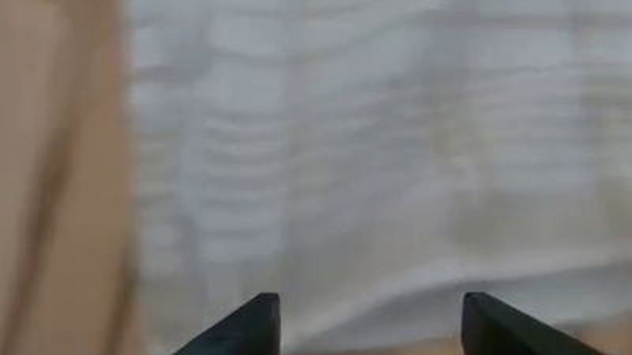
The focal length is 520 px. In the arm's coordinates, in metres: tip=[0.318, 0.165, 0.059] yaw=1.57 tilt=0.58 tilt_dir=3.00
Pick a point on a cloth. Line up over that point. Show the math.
Cloth: at (515, 123)
Spot straight below the gripper: (341, 331)
Gap right in the picture ≈ 0.066 m
Gap up in the picture ≈ 0.077 m
Picture right, in the arm's axes = (cos(yaw), sin(yaw)) = (cos(1.57), sin(1.57)) = (0.001, 1.000)
Picture up, in the arm's axes = (-sin(yaw), cos(yaw)) = (-1.000, 0.001)
Move = gap right × picture right + gap up × picture up = 0.066 × (0.001, 1.000) + 0.077 × (-1.000, 0.001) = (-0.077, 0.066) m
Goal = tip + move = (0.318, 0.165) + (-0.077, 0.066) = (0.241, 0.231) m
Length of the move = √((-0.077)² + 0.066²) = 0.101 m
Lined up before the move (within 0.02 m)? 0.101 ≥ 0.02, so no
